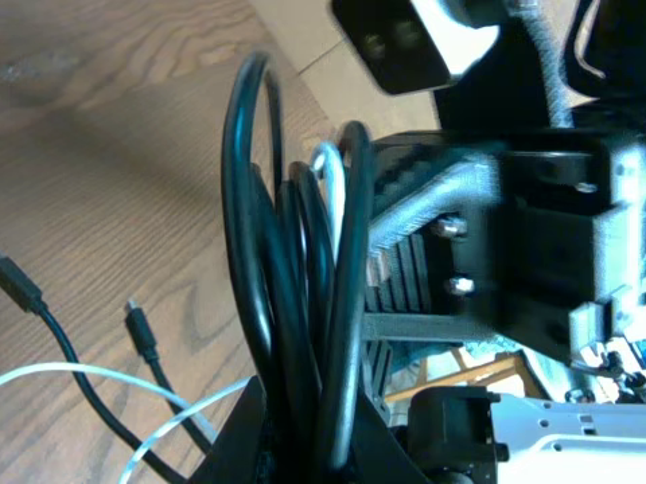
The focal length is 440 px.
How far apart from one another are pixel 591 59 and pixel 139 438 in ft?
1.094

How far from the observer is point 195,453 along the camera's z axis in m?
0.325

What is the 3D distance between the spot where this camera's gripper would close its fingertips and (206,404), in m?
0.270

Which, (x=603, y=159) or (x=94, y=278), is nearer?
(x=603, y=159)

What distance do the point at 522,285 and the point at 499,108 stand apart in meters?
0.060

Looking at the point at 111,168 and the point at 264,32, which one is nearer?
the point at 111,168

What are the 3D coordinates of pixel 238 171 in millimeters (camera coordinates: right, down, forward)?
(-15, -12, 76)

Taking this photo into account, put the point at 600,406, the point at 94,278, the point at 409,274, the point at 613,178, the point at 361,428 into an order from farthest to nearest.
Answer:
the point at 600,406, the point at 94,278, the point at 409,274, the point at 613,178, the point at 361,428

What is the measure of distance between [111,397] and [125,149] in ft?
0.720

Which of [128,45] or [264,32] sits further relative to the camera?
[264,32]

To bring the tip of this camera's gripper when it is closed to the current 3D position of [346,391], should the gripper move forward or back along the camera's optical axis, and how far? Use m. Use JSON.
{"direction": "back", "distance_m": 0.031}

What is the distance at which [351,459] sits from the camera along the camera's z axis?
61 millimetres

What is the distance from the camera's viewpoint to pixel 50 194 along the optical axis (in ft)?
1.031

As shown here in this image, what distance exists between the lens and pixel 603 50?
16.8 centimetres

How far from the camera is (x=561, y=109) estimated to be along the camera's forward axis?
14.3 cm

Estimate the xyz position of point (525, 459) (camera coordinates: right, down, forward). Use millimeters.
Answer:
(146, 157, 321)

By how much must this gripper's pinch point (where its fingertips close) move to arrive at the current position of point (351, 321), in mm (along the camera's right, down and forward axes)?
(10, -22, -28)

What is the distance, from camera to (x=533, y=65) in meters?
0.139

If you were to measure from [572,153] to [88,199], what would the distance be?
33.5 centimetres

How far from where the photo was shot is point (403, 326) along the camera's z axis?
0.142 m

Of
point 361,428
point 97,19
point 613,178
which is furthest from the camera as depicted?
point 97,19

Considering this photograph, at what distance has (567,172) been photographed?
0.127 meters

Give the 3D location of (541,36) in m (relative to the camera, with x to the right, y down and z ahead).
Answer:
(0.066, -0.062, 0.135)

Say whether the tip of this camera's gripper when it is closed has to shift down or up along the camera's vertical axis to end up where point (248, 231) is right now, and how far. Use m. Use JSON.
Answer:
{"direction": "up", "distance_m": 0.036}

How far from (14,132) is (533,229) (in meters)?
0.350

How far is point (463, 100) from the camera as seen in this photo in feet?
0.516

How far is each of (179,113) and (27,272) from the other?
0.261 m
